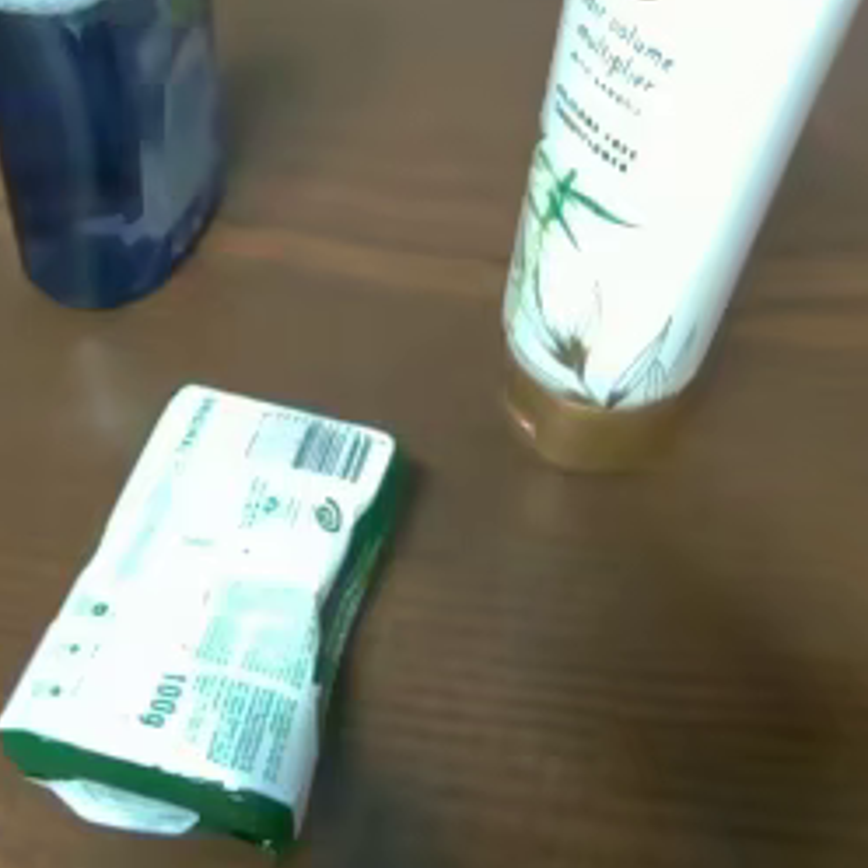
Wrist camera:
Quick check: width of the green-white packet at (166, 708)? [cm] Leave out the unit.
5.1
